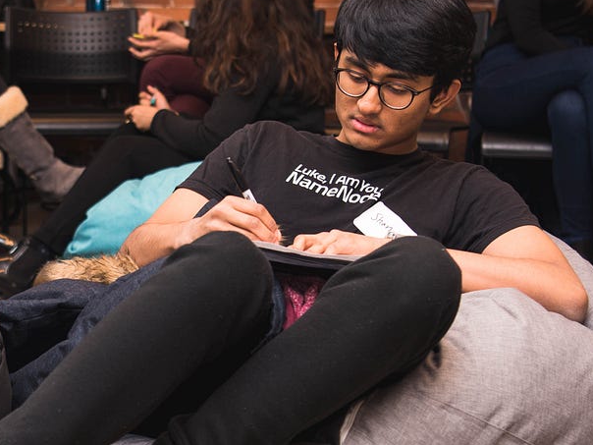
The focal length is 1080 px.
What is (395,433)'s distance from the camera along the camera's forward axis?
1321 mm

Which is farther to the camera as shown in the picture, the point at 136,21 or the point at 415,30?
the point at 136,21

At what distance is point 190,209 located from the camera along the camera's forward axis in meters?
1.72

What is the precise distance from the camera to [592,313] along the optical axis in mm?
1612

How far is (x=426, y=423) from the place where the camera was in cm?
132

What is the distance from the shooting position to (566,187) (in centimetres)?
308

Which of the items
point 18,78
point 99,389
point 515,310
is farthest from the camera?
point 18,78

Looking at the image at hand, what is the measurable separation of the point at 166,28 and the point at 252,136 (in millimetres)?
1898

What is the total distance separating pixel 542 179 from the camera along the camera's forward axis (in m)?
3.55

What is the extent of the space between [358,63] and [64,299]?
0.57 metres

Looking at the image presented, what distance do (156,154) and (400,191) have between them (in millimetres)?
1405

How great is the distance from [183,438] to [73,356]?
170 millimetres

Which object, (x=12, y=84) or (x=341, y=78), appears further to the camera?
(x=12, y=84)

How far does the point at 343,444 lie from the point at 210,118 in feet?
5.49

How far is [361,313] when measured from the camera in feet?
4.09

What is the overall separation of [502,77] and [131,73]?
1.27 meters

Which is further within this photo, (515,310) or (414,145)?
(414,145)

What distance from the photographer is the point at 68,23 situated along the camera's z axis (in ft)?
12.0

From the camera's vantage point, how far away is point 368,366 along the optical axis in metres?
1.25

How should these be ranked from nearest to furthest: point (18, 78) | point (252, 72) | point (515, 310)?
point (515, 310)
point (252, 72)
point (18, 78)

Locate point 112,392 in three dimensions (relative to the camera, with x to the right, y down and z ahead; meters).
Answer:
(-0.20, 0.18, 1.14)

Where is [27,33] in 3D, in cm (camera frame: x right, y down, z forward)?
(-91, -65, 361)

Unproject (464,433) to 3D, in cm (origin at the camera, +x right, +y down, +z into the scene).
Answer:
(20, 25, 133)
